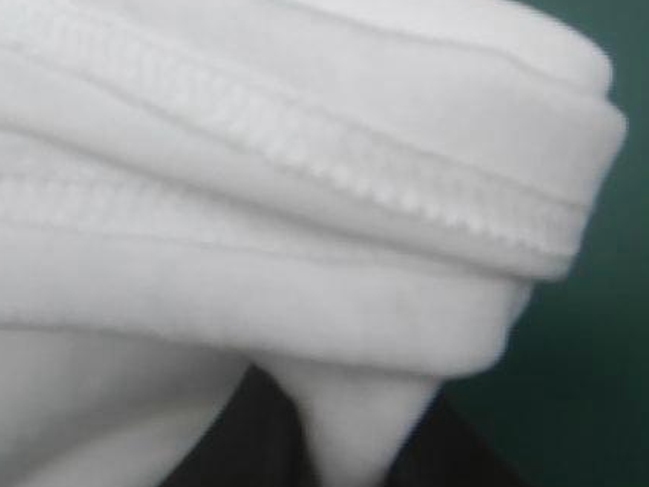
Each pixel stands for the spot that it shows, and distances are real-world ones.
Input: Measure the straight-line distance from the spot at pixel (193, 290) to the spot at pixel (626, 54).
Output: ~11 cm
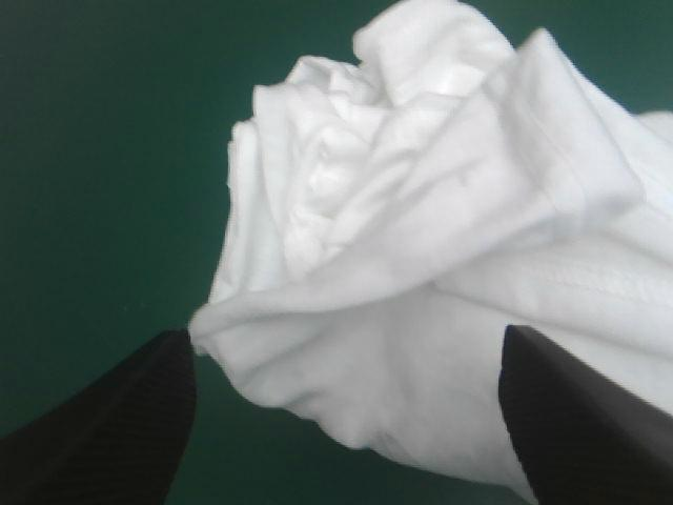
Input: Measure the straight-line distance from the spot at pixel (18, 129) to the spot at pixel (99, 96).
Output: ~8 cm
